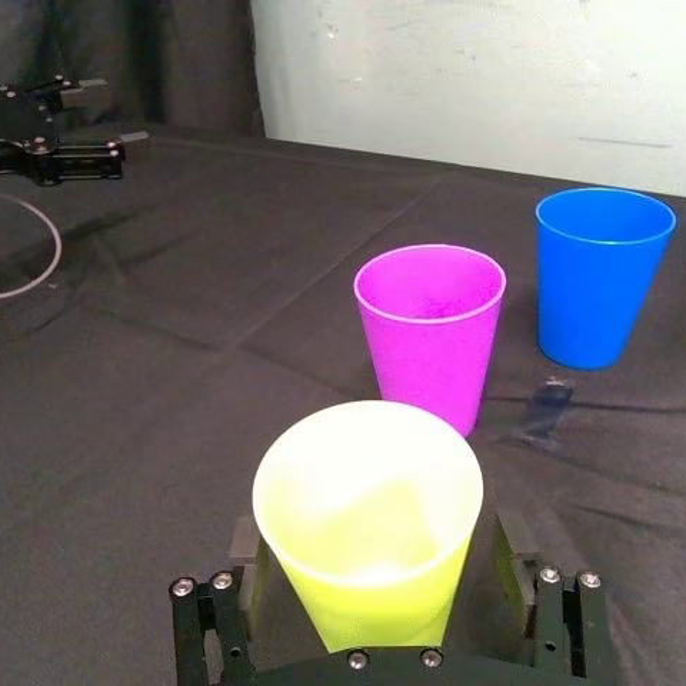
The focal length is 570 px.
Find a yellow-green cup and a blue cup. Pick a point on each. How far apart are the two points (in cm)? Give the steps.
Yellow-green cup: at (369, 489), depth ~ 17.7 cm
Blue cup: at (578, 279), depth ~ 27.0 cm
Offset across the image ~ 13.1 cm
Depth offset = 27.0 - 17.7 = 9.3 cm
Straight-line distance = sqrt(offset across the image**2 + depth offset**2) = sqrt(13.1**2 + 9.3**2) = 16.1 cm
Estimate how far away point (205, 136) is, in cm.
72.7
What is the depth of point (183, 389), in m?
0.33
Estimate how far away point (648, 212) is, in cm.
28.2
